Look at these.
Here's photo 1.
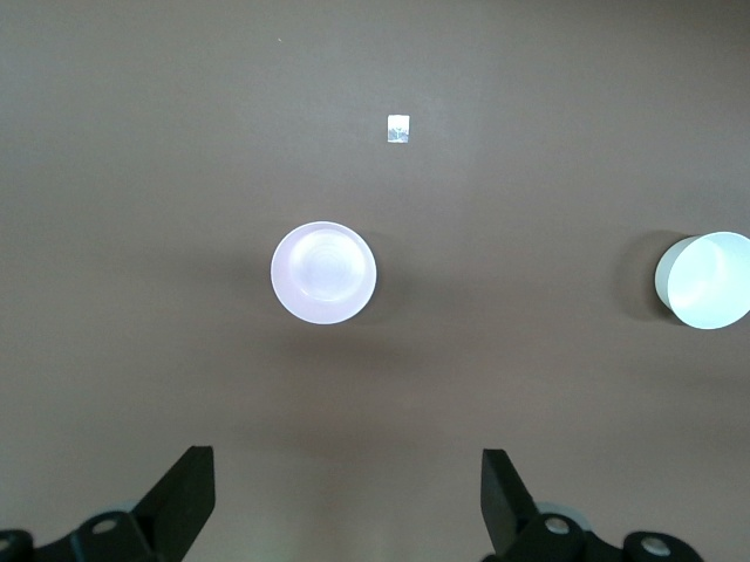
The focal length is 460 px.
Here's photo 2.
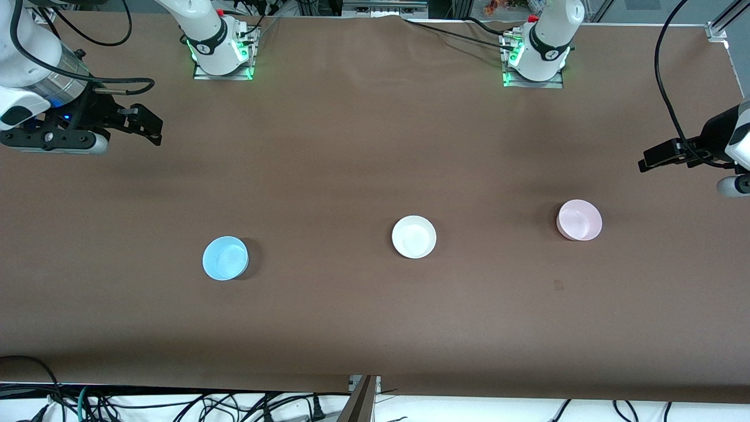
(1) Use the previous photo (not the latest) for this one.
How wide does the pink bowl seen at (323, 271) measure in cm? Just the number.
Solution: 12.5
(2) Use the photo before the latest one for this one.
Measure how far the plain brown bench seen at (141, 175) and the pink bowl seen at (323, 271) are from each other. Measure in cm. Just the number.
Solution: 23.8
